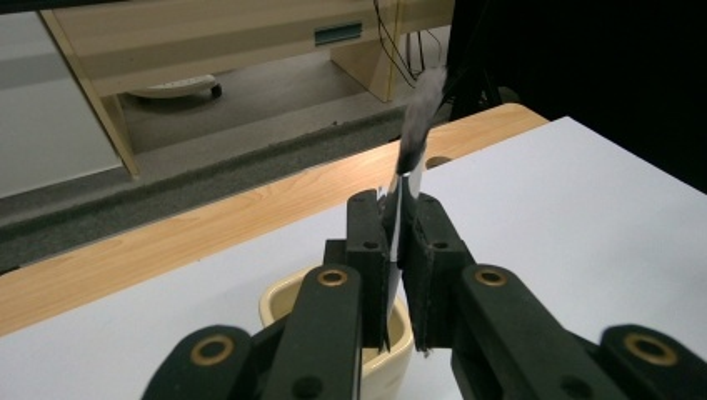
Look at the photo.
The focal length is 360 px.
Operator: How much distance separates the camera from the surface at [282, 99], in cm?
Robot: Roughly 179.9 cm.
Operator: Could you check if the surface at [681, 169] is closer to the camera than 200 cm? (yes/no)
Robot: Yes.
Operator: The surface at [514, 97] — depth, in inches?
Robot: Roughly 59.7 in.
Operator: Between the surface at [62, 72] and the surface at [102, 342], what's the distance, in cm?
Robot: Roughly 108.4 cm.
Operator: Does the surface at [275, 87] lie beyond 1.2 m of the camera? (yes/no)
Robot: Yes.
